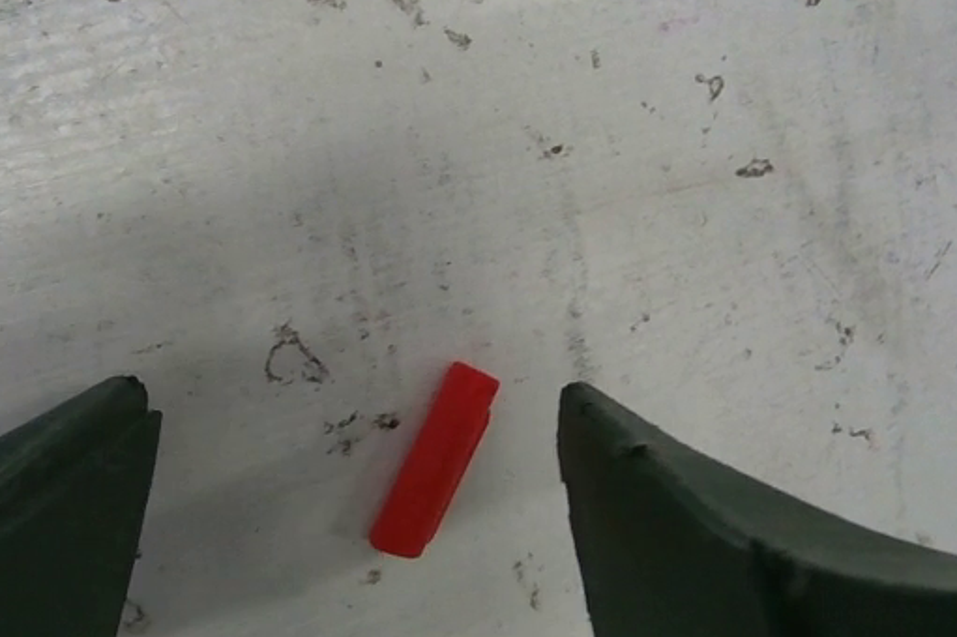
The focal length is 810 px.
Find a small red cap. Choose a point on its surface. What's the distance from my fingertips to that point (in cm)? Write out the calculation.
Where the fingertips would meet: at (349, 396), depth: about 14.9 cm
Small red cap: at (435, 459), depth: about 17.3 cm
Forward = object depth - fingertip depth = 17.3 - 14.9 = 2.4 cm
Right of the fingertips: about 1.7 cm
Down from the fingertips: about 1.6 cm
Straight-line distance = sqrt(forward^2 + right^2 + down^2) = sqrt(2.4^2 + 1.7^2 + 1.6^2) = 3.3 cm
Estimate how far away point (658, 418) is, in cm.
19.5
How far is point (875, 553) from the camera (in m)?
0.074
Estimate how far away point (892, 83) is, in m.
0.208
